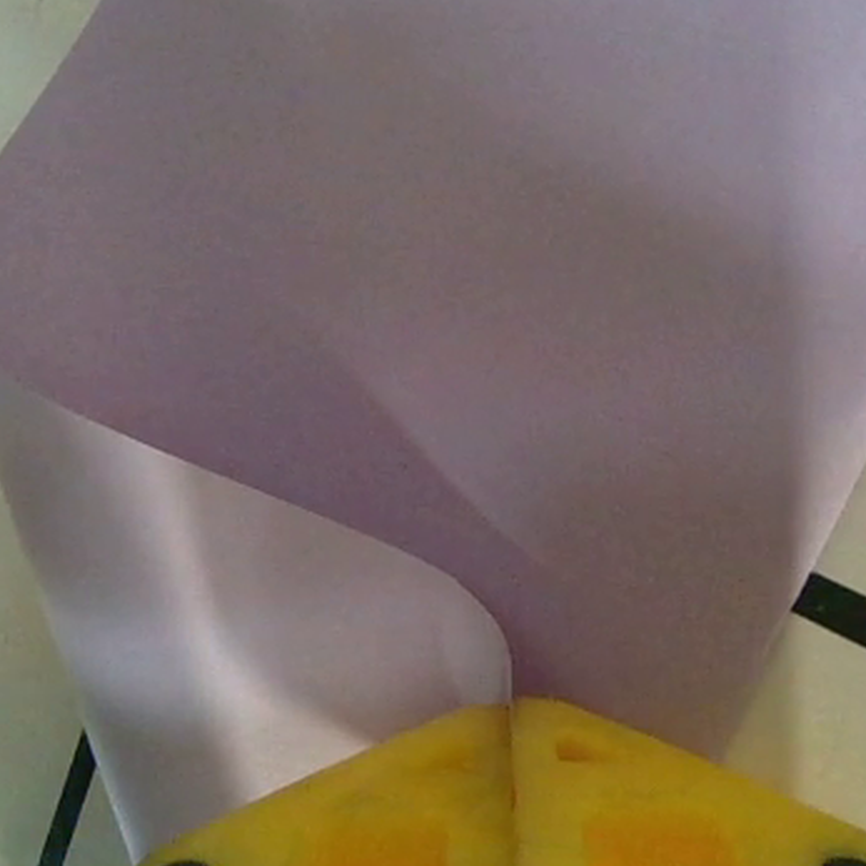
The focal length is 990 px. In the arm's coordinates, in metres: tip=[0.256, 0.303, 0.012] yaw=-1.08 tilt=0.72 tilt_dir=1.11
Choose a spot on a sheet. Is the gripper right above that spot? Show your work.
Sheet: pixel (565, 188)
Going straight down, the gripper lands at: (515, 756)
Offset right in the image ≈ 0.007 m
Offset up in the image ≈ 0.054 m
Image right, in the arm's axes = (cos(yaw), sin(yaw)) = (cos(-1.08), sin(-1.08)) = (0.471, -0.882)
Image up, in the arm's axes = (-sin(yaw), cos(yaw)) = (0.882, 0.471)
Move = offset right * image right + offset up * image up = 0.007 * (0.471, -0.882) + 0.054 * (0.882, 0.471) = (0.051, 0.019) m
New position = tip + move = (0.256, 0.303) + (0.051, 0.019) = (0.307, 0.322) m
Distance to move = sqrt(0.051^2 + 0.019^2) = 0.054 m
Lined up (within 0.02 m)? 0.054 >= 0.02, so no
